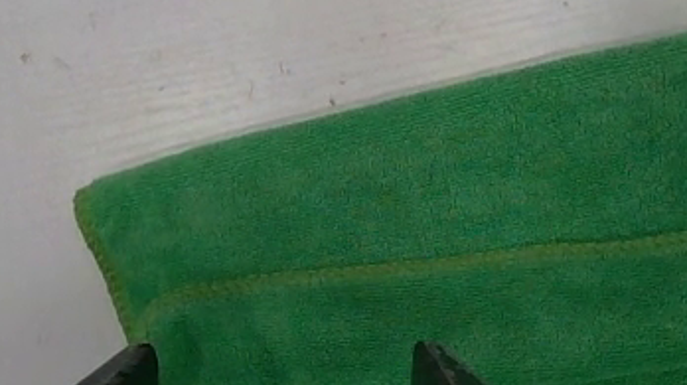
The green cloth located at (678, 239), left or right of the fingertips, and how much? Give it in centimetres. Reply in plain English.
The TCP must translate sideways to align with the green cloth, by 11.2 cm right.
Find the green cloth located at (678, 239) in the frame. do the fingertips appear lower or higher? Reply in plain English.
In the frame, the fingertips appear lower than the green cloth located at (678, 239).
